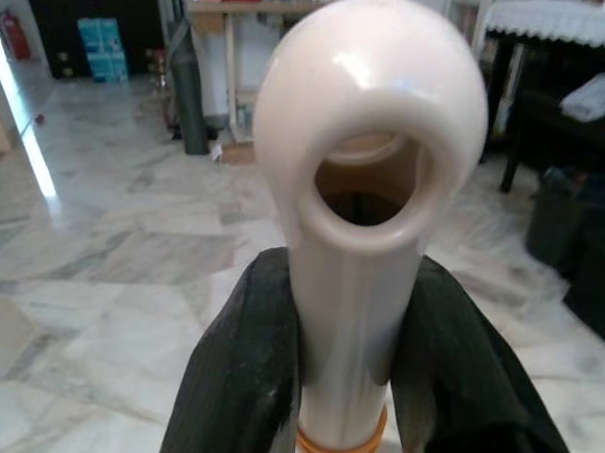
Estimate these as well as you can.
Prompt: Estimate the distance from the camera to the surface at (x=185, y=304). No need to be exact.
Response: Approximately 46 inches

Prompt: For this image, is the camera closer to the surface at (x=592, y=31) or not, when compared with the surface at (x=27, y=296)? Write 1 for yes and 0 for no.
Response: 0

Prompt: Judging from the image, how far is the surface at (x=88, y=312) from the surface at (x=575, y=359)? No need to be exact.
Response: Approximately 49 inches

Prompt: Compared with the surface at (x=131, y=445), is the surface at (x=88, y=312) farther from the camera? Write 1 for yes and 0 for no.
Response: 1

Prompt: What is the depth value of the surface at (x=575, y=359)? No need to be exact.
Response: Approximately 40 inches

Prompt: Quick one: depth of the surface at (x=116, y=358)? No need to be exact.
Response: Approximately 39 inches

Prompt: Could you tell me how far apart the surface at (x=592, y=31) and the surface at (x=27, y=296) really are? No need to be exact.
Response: Approximately 77 inches

